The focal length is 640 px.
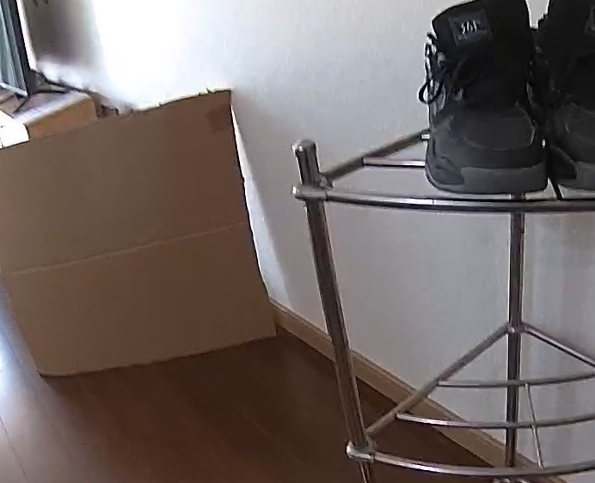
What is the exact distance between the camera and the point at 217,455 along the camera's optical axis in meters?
1.454

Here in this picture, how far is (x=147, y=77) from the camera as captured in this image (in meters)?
1.932

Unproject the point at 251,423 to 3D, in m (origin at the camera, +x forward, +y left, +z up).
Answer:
(1.526, 0.121, -0.433)

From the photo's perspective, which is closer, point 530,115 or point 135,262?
point 530,115

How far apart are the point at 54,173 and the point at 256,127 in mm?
558

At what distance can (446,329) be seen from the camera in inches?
47.94

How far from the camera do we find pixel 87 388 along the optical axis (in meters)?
1.774

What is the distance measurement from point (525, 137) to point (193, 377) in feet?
4.434

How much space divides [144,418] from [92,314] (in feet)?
1.142

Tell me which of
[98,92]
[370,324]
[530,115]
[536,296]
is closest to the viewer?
[530,115]

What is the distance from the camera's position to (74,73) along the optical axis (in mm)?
2570

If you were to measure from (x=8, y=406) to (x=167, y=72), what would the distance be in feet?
3.509

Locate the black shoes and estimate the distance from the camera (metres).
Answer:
(538,96), 0.590 metres

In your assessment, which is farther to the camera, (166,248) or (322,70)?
(166,248)

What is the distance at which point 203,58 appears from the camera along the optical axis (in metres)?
1.600

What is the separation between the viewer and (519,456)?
1179 millimetres

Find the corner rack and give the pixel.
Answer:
(530,199)

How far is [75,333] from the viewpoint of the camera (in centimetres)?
180.2

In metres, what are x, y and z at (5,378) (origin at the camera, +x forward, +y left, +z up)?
(1.899, 0.964, -0.390)
